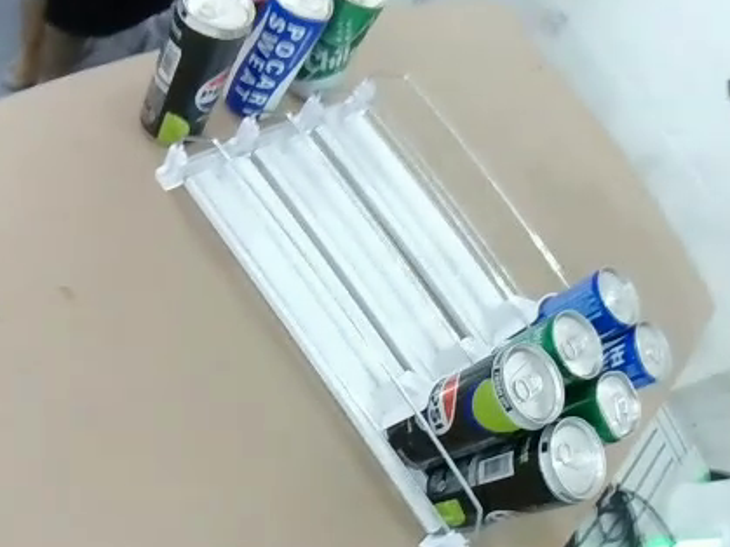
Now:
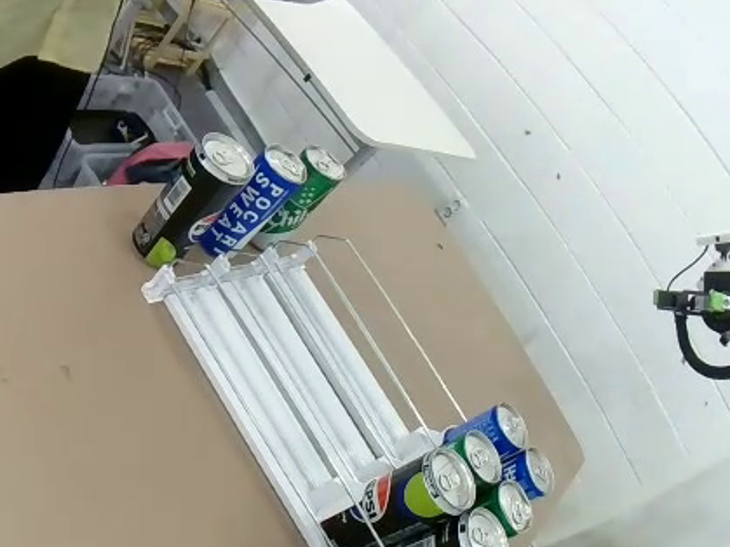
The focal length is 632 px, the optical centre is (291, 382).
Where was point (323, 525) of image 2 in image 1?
[389, 432]
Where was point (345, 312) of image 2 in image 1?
[419, 161]
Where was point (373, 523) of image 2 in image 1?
[440, 436]
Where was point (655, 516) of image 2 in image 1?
out of view
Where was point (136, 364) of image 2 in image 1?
[152, 268]
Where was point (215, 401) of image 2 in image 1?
[252, 295]
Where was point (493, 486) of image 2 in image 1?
[591, 382]
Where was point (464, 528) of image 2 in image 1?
[546, 447]
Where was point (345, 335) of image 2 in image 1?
[418, 190]
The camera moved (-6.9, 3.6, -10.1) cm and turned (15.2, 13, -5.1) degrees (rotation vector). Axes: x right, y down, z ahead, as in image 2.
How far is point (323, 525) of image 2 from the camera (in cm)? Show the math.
Match in image 1: (389, 432)
Lens distortion: small
Corrected for the turn = (389, 432) rotated by (-15.2, -13, 5.1) degrees = (233, 610)
Shift in x = 233 - 323 = -90 px
Pixels from centre = 233 - 291 = -58 px
Depth = (focal length * move right - pixels from centre * move ahead) / shift = (632 * (-6.9) - (-58) * (-10.1)) / (-90) = (-4360.8 - 585.8) / (-90) = -4946.6 / (-90) = 55.0 cm
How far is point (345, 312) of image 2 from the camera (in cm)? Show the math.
Match in image 1: (419, 161)
Lens distortion: too large to triangulate
Depth by eye: about 76.3 cm
